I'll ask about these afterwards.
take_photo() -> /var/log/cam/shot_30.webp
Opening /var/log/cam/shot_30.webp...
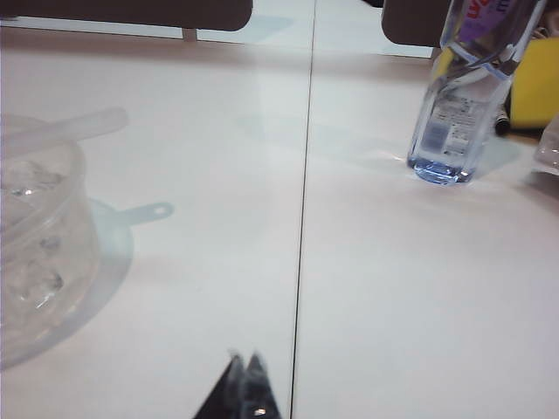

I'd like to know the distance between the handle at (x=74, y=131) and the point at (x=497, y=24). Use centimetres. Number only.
38.3
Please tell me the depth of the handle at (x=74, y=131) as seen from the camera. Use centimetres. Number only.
40.0
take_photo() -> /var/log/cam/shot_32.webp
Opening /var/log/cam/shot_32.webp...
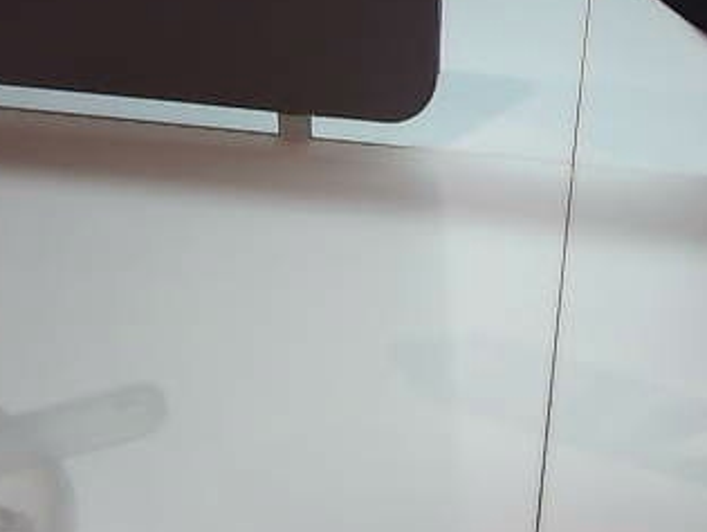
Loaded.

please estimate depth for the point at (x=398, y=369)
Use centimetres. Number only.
48.4
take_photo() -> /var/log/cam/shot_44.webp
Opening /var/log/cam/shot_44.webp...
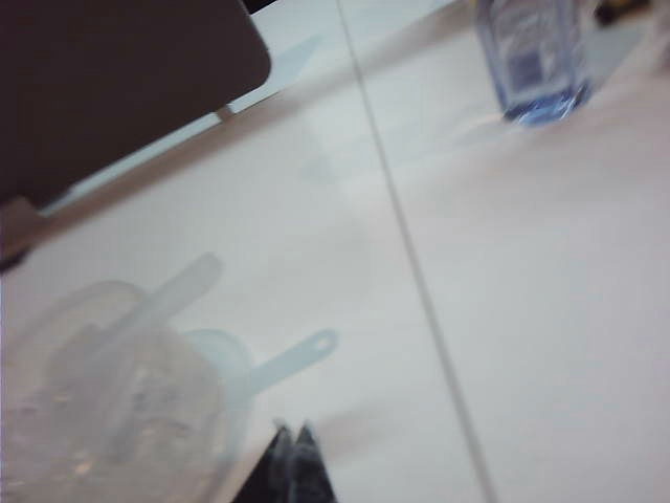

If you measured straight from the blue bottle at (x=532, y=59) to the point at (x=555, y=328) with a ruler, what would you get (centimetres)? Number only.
19.2
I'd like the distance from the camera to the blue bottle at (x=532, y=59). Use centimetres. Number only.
31.6
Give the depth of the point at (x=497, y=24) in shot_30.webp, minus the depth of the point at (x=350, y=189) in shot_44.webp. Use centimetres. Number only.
-11.3
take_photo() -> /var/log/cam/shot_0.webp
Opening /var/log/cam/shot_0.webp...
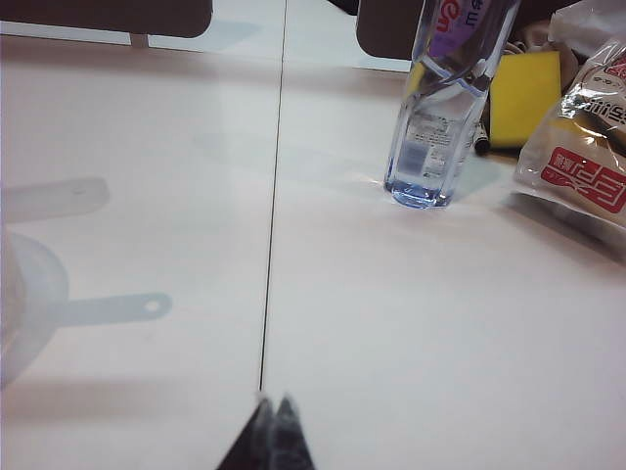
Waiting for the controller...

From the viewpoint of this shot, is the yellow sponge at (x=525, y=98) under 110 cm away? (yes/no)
yes
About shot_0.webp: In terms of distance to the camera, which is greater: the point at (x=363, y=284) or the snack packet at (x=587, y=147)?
snack packet at (x=587, y=147)
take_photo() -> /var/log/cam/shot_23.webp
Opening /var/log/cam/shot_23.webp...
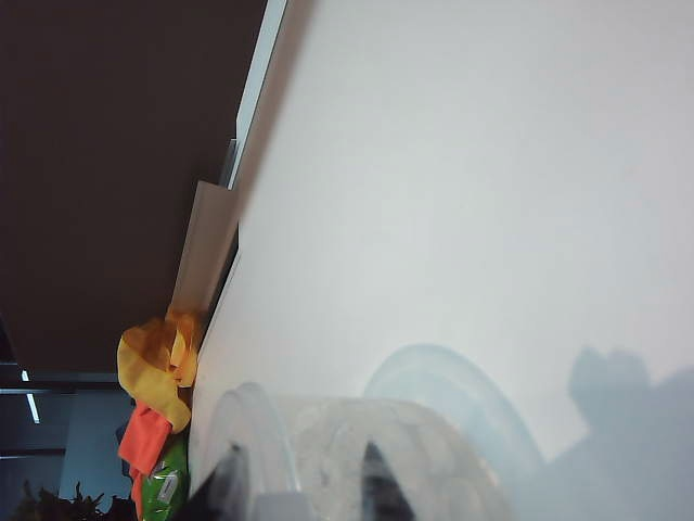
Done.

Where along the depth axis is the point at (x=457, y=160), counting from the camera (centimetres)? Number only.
19.6
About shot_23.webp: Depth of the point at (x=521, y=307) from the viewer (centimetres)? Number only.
15.5
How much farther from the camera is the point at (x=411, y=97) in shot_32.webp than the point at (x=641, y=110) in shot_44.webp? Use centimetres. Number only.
39.8
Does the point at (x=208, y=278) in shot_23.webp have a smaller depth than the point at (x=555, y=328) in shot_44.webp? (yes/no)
no
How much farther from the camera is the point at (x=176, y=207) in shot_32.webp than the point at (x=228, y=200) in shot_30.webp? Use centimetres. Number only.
31.4
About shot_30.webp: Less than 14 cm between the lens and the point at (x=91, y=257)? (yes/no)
no
